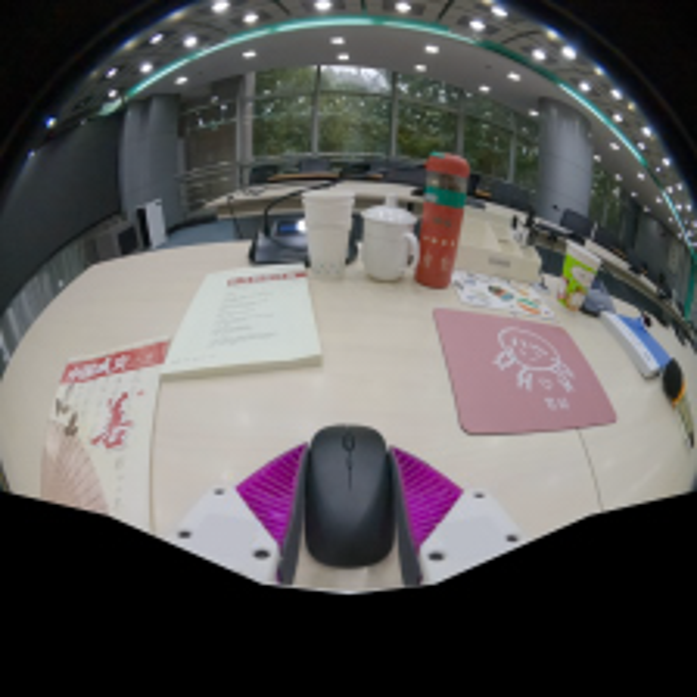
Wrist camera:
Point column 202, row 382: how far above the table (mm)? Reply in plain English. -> It's 0mm up.
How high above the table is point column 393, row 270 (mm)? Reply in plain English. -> Its height is 25mm.
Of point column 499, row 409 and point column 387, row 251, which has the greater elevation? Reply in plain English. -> Point column 387, row 251 is higher.
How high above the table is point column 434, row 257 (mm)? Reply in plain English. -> Its height is 56mm.
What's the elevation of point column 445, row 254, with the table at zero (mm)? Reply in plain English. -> Its height is 64mm.
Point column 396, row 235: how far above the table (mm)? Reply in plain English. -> Its height is 86mm.
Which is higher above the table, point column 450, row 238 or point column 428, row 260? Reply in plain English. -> It's point column 450, row 238.
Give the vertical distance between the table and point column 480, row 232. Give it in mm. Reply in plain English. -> It's 74mm up.
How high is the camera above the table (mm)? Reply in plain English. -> It's 193mm up.
